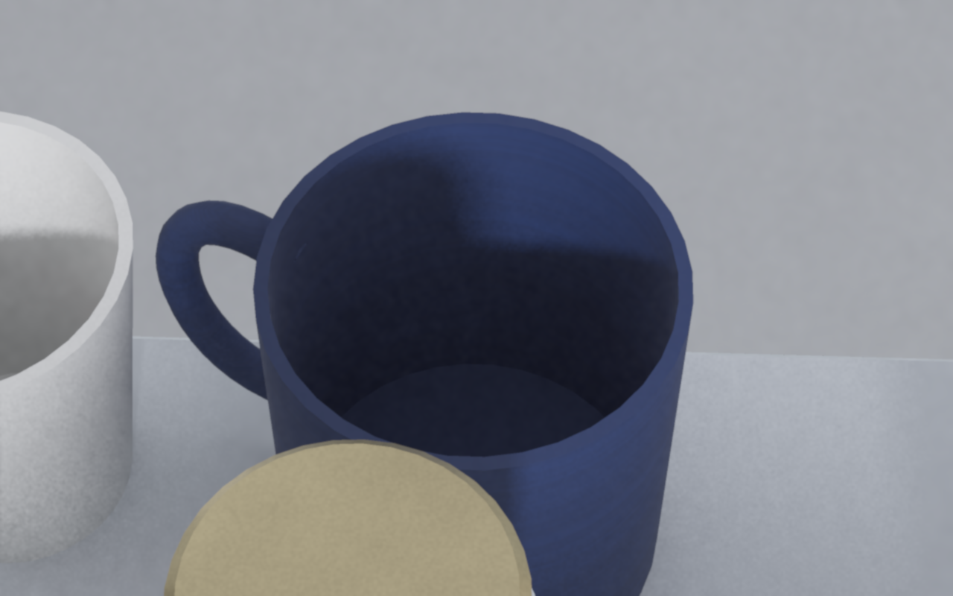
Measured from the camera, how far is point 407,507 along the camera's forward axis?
33.2 centimetres

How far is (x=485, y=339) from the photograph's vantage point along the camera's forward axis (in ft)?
1.683

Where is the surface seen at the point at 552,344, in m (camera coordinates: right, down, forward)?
(0.019, 0.011, 0.507)

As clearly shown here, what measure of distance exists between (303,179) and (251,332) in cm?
93.4

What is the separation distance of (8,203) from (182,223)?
1.98 inches

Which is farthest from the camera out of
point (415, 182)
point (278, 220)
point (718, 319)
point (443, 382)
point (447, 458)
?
point (718, 319)

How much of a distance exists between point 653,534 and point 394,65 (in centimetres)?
105.4

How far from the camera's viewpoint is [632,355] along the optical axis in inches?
18.85

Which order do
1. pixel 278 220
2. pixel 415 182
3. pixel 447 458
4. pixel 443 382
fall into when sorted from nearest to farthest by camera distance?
pixel 447 458 → pixel 278 220 → pixel 415 182 → pixel 443 382

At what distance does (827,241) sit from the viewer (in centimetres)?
140.7

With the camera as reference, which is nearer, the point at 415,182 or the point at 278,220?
the point at 278,220

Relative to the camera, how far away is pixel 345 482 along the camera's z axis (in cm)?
33.5

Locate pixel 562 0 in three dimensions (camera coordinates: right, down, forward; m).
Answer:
(0.064, -0.222, 1.536)

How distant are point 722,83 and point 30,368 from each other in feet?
3.660

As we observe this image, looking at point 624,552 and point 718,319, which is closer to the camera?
point 624,552

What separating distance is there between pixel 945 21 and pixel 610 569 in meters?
1.150

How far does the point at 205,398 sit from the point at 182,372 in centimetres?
1.0

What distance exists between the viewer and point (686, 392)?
0.522m

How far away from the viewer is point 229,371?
49.3 cm

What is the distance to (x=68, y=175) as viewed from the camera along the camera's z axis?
46.1 cm

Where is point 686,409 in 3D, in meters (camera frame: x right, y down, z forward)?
(0.053, 0.028, 0.519)

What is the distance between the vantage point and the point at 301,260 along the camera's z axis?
0.447m

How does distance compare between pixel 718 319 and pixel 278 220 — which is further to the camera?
pixel 718 319
